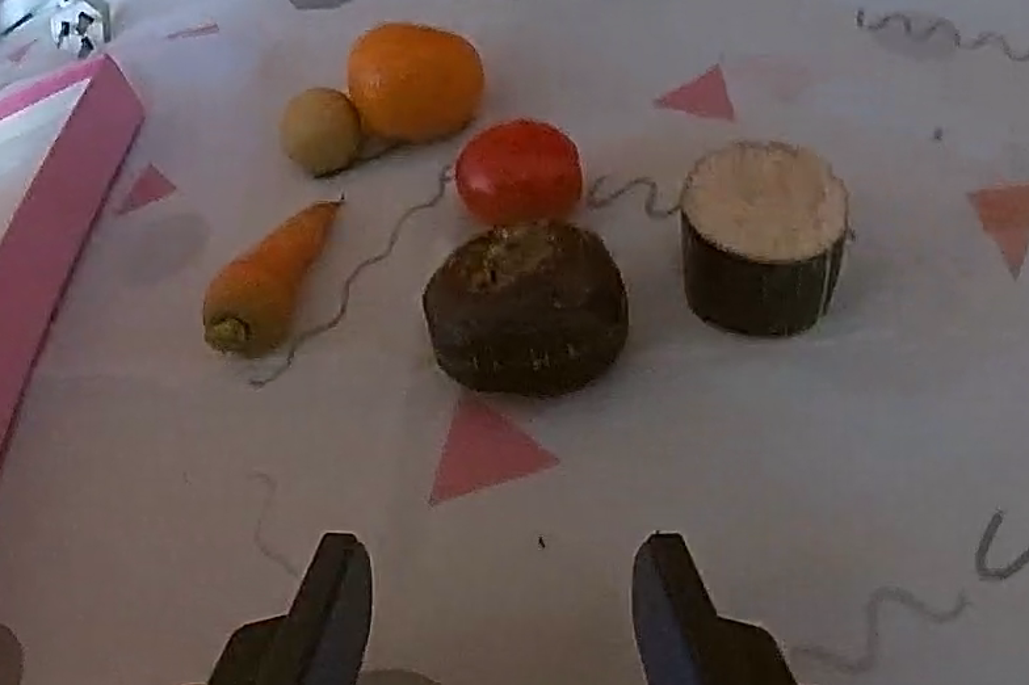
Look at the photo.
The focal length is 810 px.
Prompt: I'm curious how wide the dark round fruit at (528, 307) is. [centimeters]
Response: roughly 4 cm

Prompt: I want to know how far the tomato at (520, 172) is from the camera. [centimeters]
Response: 19 cm.

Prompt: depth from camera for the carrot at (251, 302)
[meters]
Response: 0.18 m, roughly.

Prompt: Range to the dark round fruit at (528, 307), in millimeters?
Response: 155 mm from the camera.

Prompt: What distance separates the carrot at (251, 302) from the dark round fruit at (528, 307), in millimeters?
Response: Best guess: 70 mm.

